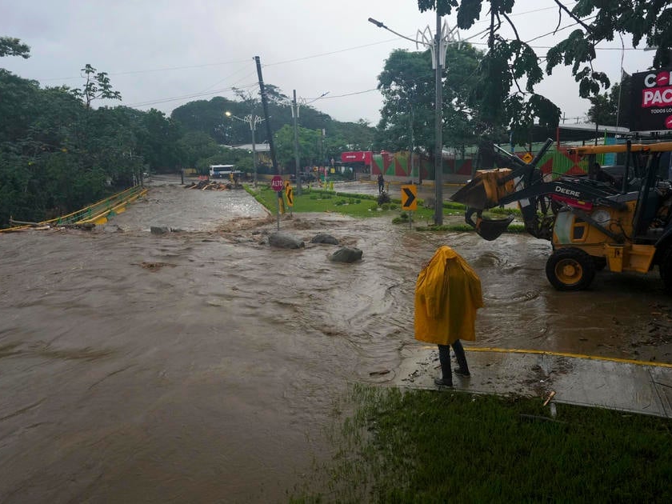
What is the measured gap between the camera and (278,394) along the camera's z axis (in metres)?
5.59

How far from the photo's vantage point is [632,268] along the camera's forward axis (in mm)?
8403

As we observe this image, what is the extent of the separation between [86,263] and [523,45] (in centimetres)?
1290

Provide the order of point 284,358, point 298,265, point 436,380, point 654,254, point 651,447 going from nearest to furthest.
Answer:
point 651,447
point 436,380
point 284,358
point 654,254
point 298,265

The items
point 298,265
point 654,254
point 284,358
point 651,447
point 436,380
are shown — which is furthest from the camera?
point 298,265

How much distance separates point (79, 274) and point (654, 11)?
12.6 meters

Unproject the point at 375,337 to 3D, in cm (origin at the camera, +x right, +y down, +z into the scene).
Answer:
(62, 133, 765)

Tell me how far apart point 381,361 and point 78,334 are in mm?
5042

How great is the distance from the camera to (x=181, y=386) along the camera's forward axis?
5861 millimetres

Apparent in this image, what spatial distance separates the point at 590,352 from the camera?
6.21 meters

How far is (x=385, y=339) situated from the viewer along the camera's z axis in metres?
7.55

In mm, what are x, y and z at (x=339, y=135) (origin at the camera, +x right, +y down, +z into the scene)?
(581, -18358, 77562)

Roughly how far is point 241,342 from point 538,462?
15.6 feet

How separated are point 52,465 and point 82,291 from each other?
23.2 feet

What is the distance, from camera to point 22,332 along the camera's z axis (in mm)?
8264

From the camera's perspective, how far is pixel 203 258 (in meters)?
14.2

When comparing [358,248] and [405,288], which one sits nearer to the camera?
[405,288]

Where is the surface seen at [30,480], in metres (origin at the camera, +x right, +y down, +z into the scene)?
(-2.56, 1.91, 4.15)

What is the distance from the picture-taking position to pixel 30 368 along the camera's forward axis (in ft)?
22.0

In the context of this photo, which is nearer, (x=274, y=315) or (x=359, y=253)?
(x=274, y=315)

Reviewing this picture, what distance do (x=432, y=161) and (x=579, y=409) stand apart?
149ft

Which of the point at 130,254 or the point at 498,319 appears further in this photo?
the point at 130,254

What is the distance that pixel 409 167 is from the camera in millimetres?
52819
